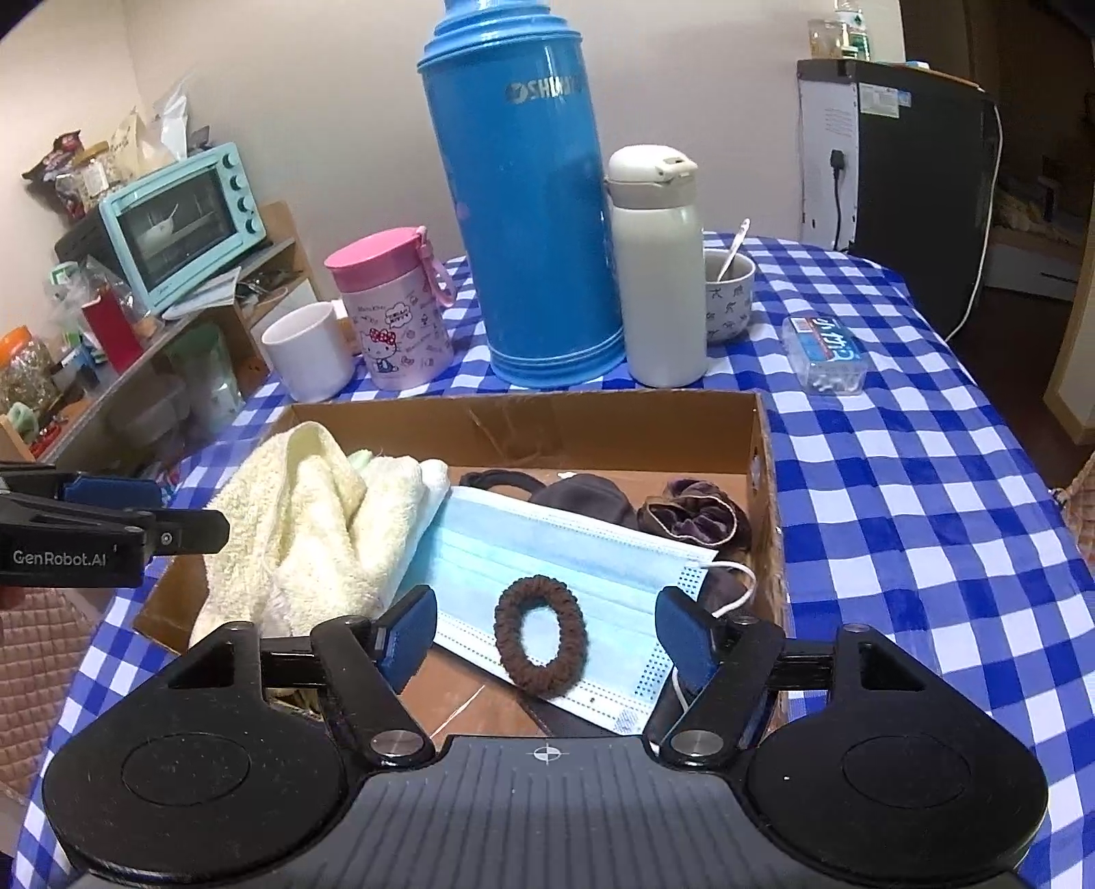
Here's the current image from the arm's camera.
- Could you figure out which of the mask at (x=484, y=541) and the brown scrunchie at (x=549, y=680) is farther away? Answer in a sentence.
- Of the mask at (x=484, y=541) and the brown scrunchie at (x=549, y=680), the more distant from the viewpoint is the mask.
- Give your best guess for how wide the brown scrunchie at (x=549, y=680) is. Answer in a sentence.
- The width of the brown scrunchie at (x=549, y=680) is 40mm.
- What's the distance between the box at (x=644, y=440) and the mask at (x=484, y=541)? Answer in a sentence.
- The segment joining the box at (x=644, y=440) and the mask at (x=484, y=541) has a length of 116mm.
